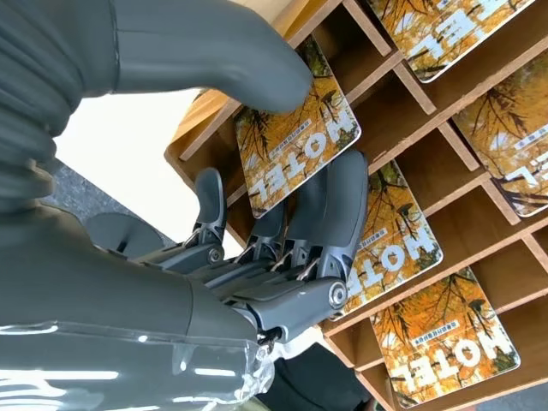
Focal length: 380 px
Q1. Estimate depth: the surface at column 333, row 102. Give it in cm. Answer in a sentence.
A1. The distance between the lens and the surface at column 333, row 102 is 14.1 cm.

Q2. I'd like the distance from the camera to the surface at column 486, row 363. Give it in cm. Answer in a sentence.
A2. In this image, the depth of the surface at column 486, row 363 is roughly 14.4 cm.

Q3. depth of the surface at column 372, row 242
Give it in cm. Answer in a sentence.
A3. The surface at column 372, row 242 has a depth from the camera of 15.5 cm.

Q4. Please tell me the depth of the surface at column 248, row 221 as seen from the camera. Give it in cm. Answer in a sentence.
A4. The range from the camera to the surface at column 248, row 221 is 18.0 cm.

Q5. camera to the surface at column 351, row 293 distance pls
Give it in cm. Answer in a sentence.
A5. Judging by eye, the surface at column 351, row 293 is 15.3 cm from the camera.

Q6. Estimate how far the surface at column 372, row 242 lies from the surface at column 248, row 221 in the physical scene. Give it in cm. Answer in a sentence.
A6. The real-world distance between the surface at column 248, row 221 and the surface at column 372, row 242 is approximately 5.8 cm.

